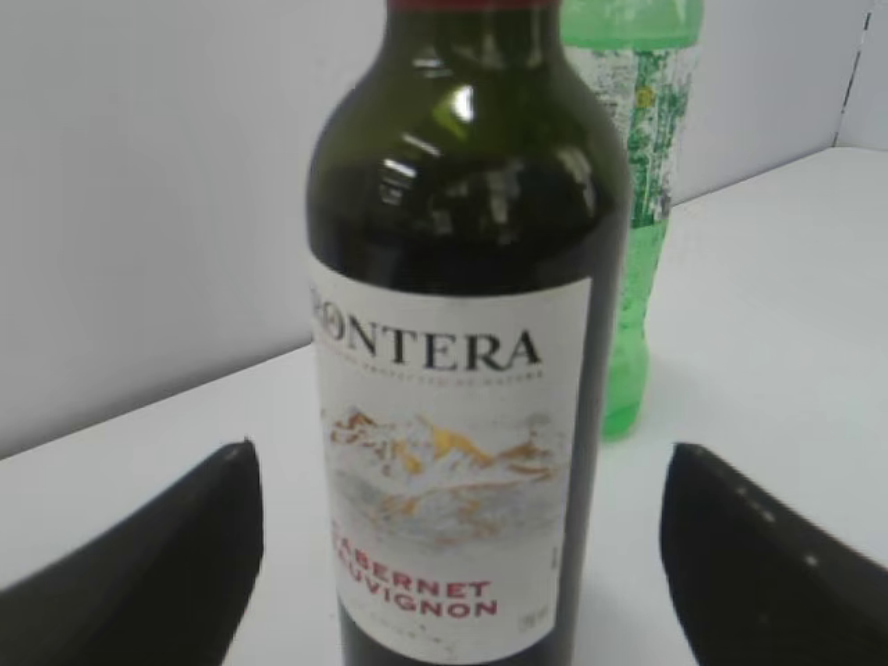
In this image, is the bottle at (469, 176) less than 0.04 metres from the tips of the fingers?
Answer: no
